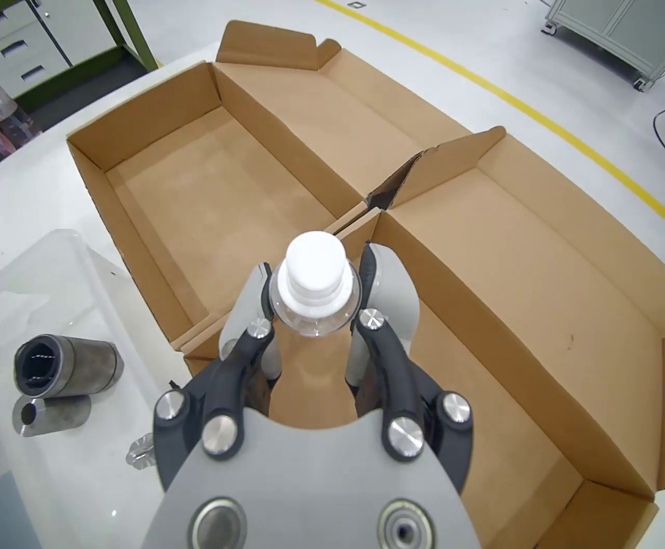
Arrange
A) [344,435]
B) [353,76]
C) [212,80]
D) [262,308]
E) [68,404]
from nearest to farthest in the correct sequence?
[344,435] < [262,308] < [68,404] < [212,80] < [353,76]

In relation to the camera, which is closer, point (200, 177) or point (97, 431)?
point (97, 431)

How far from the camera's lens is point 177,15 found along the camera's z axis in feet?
5.812

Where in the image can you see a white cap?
[315, 260]

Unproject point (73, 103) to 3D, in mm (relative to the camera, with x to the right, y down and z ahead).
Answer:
(-779, -488, 698)

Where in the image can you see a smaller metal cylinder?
(50, 415)

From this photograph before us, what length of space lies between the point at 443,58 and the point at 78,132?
6.693 feet

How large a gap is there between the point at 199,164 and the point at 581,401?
483mm

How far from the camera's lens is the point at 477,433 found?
8.63 inches

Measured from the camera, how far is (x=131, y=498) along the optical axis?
0.206 meters

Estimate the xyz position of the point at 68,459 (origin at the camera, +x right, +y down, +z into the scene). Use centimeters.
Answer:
(-25.5, 19.8, 21.5)

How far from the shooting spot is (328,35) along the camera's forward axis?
5.320 feet

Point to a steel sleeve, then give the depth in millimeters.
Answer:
(65, 363), 187 millimeters

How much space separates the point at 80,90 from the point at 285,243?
1.002 metres

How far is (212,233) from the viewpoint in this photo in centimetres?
30.5

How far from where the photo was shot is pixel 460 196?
0.278 metres

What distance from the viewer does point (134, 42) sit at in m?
0.564

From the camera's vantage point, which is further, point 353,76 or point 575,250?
point 353,76

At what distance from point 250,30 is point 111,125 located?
23.4cm

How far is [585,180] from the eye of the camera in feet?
3.841
